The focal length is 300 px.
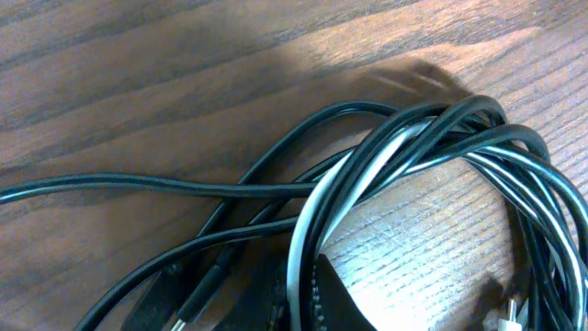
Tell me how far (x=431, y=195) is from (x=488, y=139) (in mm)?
26

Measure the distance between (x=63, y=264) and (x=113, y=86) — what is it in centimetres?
5.6

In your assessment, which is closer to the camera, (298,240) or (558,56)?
(298,240)

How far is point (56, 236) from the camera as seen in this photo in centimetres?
8.9

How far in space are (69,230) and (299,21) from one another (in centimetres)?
9.5

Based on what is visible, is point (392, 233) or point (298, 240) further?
point (392, 233)

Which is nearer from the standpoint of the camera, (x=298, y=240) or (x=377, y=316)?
(x=298, y=240)

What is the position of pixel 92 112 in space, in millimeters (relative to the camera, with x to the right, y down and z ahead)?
(-61, -16, 88)

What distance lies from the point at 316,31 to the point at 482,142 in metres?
0.06

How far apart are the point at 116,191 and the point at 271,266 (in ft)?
0.17

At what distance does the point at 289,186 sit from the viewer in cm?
9.1

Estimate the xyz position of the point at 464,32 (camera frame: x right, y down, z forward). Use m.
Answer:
(0.057, -0.045, 0.100)

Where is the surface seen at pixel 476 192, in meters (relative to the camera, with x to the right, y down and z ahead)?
(0.063, 0.009, 0.104)

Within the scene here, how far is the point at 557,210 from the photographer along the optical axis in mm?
92

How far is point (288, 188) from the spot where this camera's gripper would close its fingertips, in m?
0.03

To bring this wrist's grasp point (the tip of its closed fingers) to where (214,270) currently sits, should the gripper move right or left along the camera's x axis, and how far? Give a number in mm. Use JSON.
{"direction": "left", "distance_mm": 24}

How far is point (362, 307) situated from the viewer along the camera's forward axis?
101 mm

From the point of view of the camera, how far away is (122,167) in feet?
0.30

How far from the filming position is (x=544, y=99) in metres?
0.10

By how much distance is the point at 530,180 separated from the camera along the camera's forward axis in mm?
92

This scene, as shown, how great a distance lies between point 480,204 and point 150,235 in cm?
11.1

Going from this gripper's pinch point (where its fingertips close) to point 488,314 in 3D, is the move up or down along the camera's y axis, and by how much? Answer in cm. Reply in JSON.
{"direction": "down", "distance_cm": 2.0}

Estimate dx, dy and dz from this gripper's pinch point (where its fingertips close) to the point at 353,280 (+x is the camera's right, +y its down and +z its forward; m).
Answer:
(0.020, 0.005, 0.005)

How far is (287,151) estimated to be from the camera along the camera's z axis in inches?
3.78

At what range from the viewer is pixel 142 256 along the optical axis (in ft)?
0.30
